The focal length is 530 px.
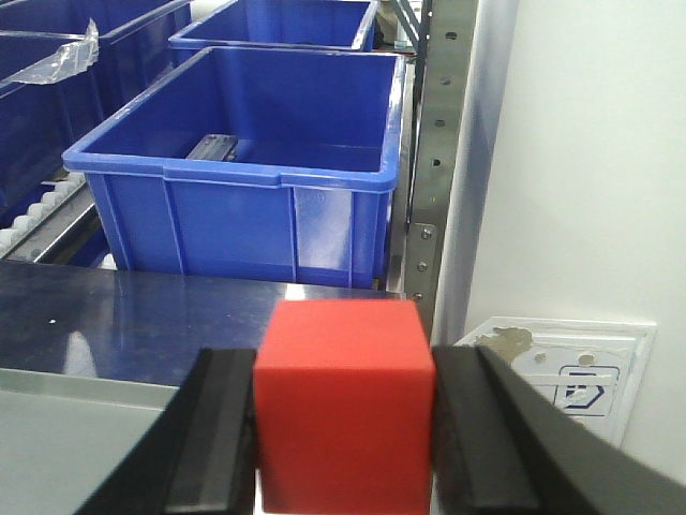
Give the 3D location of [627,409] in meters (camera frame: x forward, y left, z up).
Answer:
(0.881, -0.470, -0.281)

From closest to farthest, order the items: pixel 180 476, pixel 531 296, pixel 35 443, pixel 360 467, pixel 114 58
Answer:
pixel 180 476 < pixel 360 467 < pixel 35 443 < pixel 531 296 < pixel 114 58

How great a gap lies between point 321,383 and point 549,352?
2.760 feet

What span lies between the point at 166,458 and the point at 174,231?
549 millimetres

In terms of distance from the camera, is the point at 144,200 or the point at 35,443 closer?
the point at 35,443

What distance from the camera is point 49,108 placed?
33.52 inches

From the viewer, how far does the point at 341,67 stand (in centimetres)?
91.0

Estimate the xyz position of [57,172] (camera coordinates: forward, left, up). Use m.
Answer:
(0.893, 0.474, 0.111)

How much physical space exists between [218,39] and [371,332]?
45.16 inches

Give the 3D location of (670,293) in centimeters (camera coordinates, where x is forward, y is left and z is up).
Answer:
(80.1, -49.2, -8.2)

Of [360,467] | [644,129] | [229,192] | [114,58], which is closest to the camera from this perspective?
[360,467]

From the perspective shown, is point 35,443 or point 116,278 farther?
point 116,278

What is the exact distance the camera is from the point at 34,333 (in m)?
0.51

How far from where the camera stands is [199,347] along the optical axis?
50.0 cm

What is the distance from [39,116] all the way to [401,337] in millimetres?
895

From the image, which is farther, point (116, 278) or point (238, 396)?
point (116, 278)

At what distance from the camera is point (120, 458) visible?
0.39m

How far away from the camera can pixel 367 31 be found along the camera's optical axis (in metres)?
1.01

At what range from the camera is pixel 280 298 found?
57.8 cm

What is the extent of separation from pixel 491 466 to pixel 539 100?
71.7 cm

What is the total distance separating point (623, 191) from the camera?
2.449 feet

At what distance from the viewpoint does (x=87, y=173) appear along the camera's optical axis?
56.6 centimetres

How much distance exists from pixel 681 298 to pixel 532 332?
0.22m
